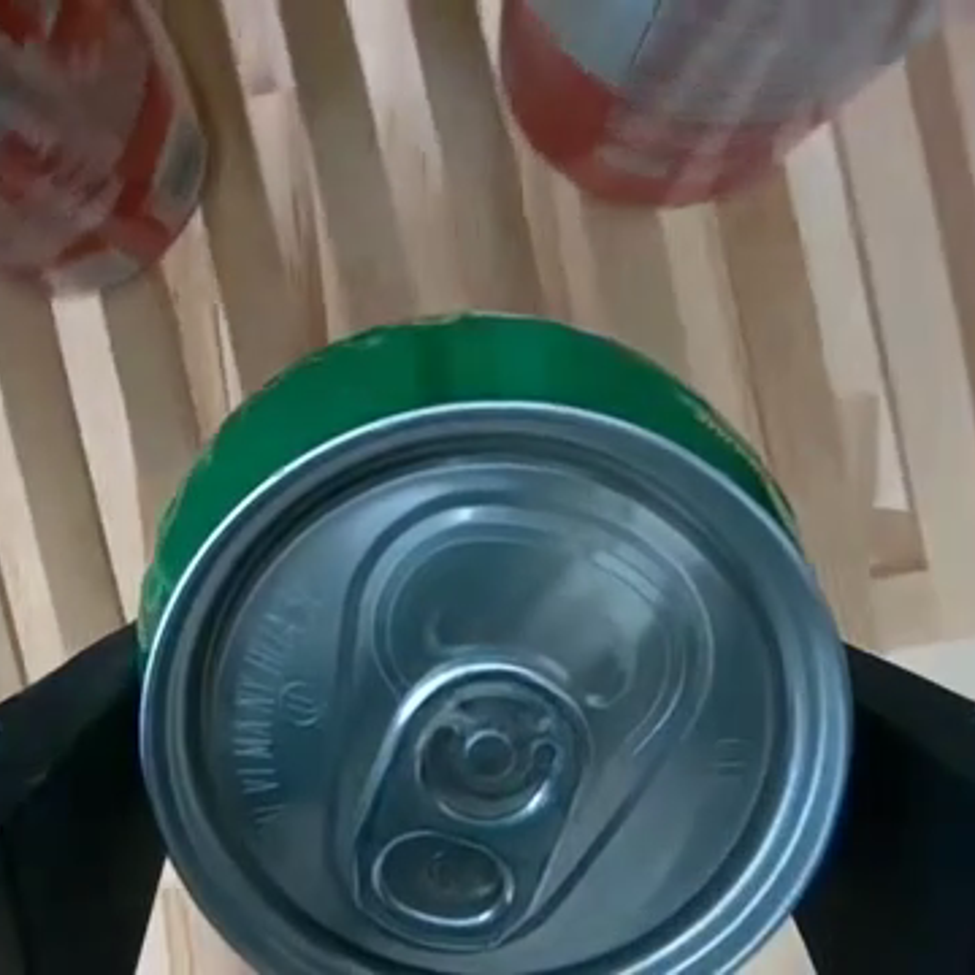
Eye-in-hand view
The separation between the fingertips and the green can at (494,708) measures 34 millimetres.
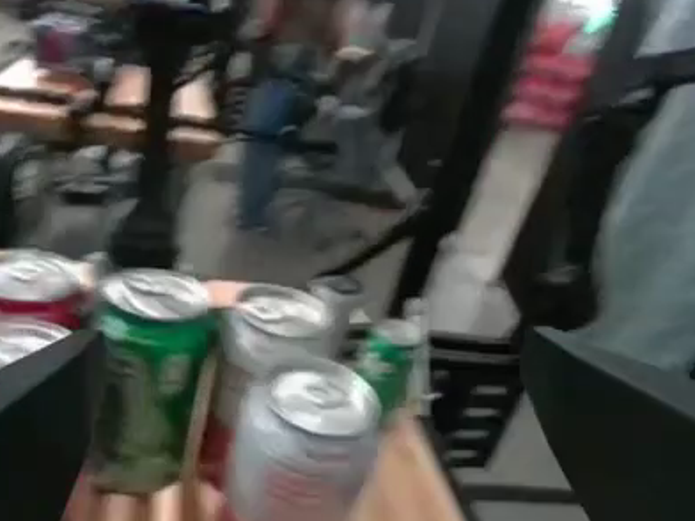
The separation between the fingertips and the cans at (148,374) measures 198 millimetres.
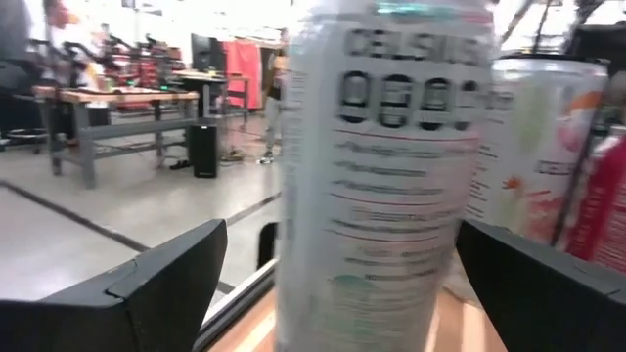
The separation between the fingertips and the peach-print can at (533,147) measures 128 millimetres.
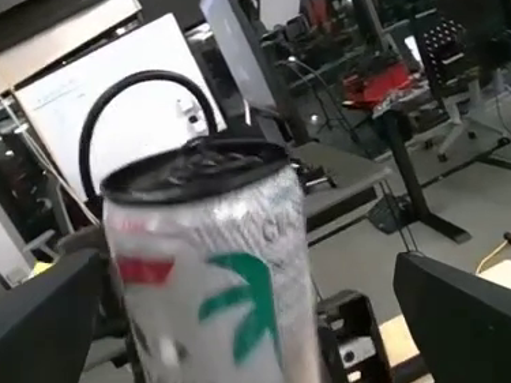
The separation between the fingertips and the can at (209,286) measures 14 millimetres.
